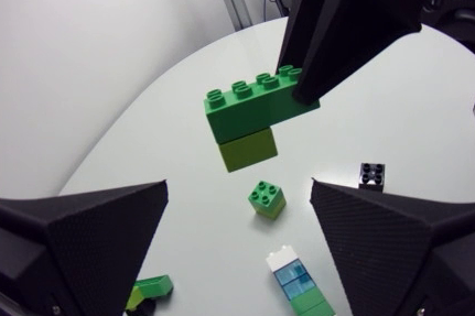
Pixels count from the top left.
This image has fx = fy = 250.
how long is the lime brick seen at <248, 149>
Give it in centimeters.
3.1
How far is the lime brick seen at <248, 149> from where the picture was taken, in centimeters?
14.0
